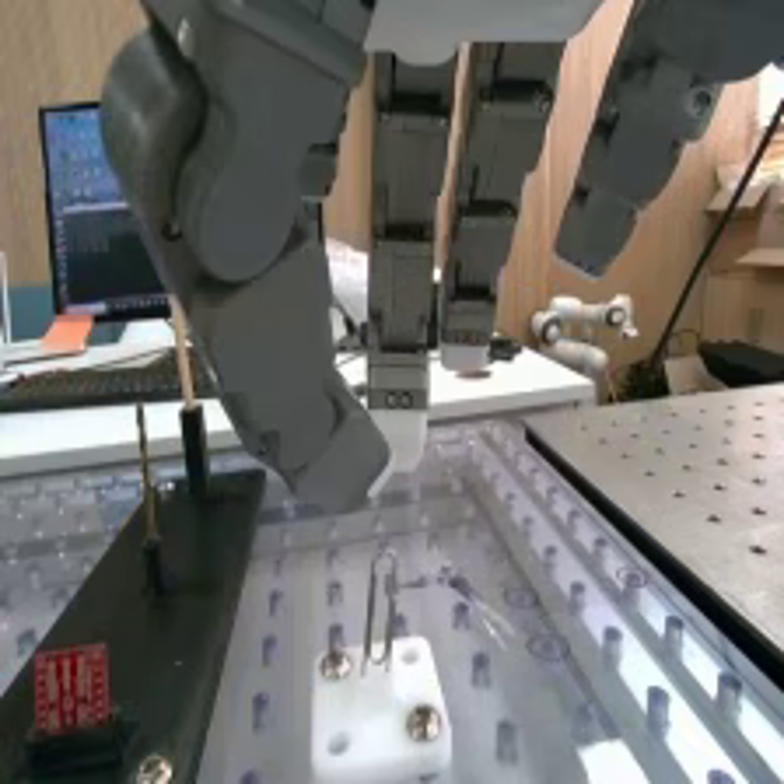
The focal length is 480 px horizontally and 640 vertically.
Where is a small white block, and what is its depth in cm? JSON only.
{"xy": [358, 736], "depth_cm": 13.5}
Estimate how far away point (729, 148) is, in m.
2.715
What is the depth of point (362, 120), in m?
2.455
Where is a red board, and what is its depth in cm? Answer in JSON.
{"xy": [71, 684], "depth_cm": 13.7}
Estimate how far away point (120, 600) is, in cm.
19.5
